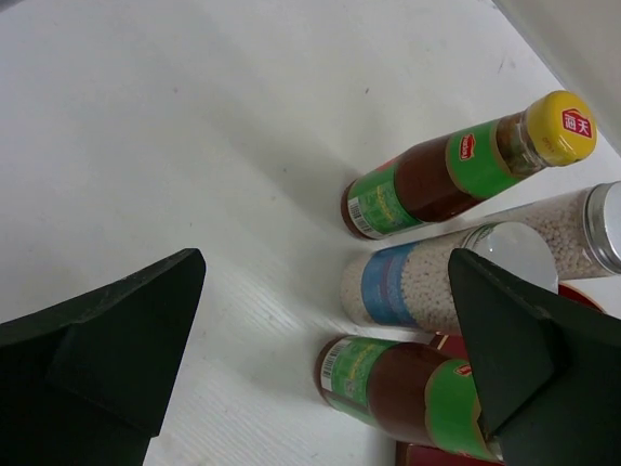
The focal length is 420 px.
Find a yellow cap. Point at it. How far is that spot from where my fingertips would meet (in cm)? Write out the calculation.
Where the fingertips would meet: pixel (324, 259), depth ≈ 14.9 cm
Yellow cap: pixel (560, 125), depth ≈ 17.9 cm
Forward = object depth − fingertip depth = 17.9 − 14.9 = 3.0 cm
Right of the fingertips ≈ 10.0 cm
Down from the fingertips ≈ -5.4 cm
Straight-line distance = √(forward² + right² + down²) = √(3.0² + 10.0² + (-5.4)²) = 11.8 cm
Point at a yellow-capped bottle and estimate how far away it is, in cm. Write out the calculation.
Pixel: (446, 173)
Edge pixels: (453, 133), (482, 201)
Span in pixels = √((482 − 453)² + (201 − 133)²) = 74 px
True span ≈ 4.0 cm
Depth = focal length × true span / span in pixels = 420 × 4.0 / 74 = 22.7 cm
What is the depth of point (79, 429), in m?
0.082
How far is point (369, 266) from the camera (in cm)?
29.2
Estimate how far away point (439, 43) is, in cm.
42.8
